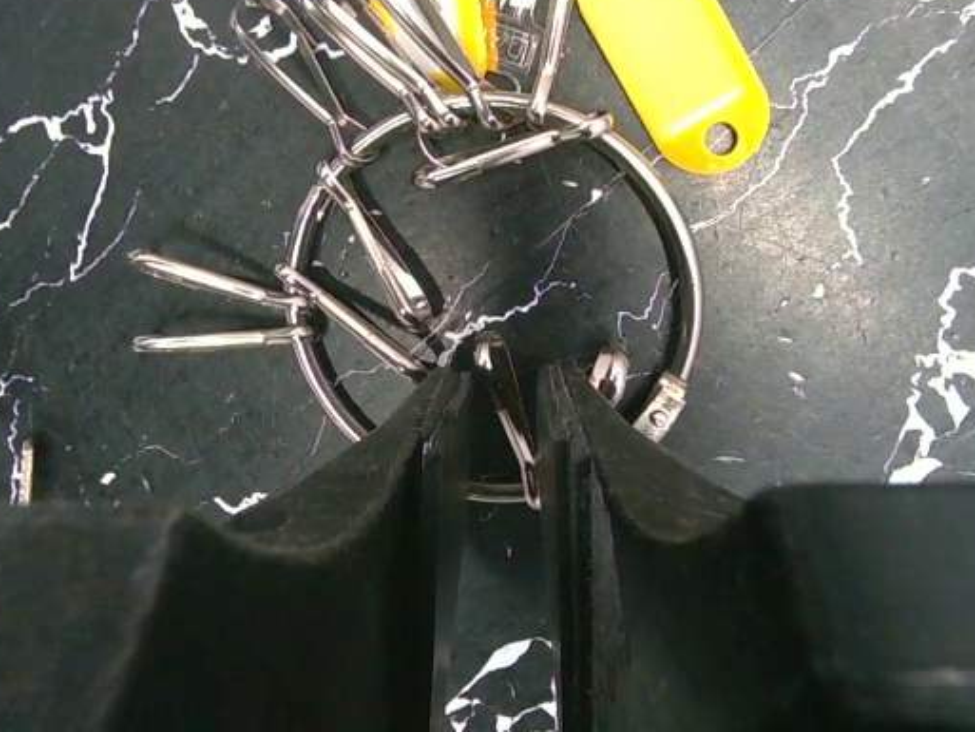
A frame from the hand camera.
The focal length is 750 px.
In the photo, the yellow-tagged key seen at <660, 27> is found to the right of the gripper.
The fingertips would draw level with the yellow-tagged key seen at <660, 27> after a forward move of 0.041 metres.
